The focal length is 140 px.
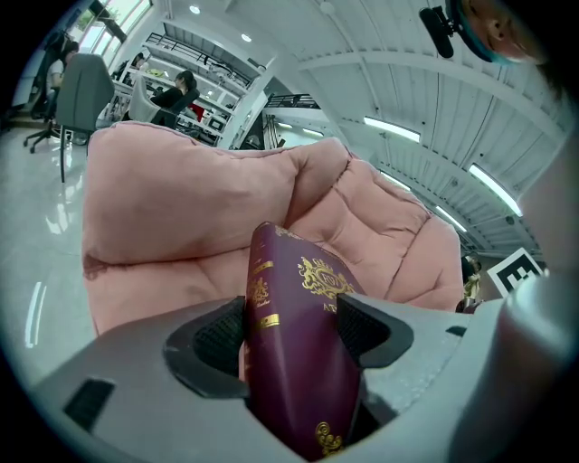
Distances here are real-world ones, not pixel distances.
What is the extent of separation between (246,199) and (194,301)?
0.545ft

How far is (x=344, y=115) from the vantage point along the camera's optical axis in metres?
3.106

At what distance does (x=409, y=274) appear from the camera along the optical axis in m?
0.321

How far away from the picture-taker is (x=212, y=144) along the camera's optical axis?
2361 mm

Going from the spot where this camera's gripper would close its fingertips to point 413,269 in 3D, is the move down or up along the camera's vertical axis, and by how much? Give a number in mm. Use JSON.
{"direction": "down", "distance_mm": 65}

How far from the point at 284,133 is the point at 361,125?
336.5 centimetres

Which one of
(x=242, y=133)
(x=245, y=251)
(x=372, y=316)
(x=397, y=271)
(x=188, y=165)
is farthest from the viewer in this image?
(x=242, y=133)

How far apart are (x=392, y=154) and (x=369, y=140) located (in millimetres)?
802

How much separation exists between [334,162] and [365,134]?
432.6cm

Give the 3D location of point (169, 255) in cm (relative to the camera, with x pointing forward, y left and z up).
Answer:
(13.8, 15.4, -3.1)

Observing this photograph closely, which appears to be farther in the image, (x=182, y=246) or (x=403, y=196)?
(x=403, y=196)

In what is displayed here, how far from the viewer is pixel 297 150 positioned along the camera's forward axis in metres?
0.362

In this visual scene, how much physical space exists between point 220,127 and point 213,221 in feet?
8.641

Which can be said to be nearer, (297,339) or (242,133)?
(297,339)

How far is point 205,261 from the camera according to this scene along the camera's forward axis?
195 millimetres

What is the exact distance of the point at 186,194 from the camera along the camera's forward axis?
5.25 inches

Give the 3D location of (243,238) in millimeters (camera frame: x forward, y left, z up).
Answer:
(244, 88, -14)

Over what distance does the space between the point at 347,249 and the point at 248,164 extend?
0.351 metres

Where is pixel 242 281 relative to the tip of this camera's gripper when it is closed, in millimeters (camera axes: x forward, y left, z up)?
(109, 93, -34)

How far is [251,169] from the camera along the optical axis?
240 millimetres

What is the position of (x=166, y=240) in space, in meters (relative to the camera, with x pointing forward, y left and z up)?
(0.129, 0.148, -0.012)

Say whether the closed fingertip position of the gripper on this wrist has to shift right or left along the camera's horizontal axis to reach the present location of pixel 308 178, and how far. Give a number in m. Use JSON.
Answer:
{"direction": "right", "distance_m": 0.042}

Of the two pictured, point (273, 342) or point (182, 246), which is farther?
point (182, 246)

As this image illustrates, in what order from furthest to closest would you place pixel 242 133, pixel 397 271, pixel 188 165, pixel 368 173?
pixel 242 133
pixel 368 173
pixel 397 271
pixel 188 165

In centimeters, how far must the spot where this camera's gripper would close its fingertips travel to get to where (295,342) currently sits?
4.5

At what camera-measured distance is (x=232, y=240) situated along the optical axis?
0.224 metres

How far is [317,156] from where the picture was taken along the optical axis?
0.388 metres
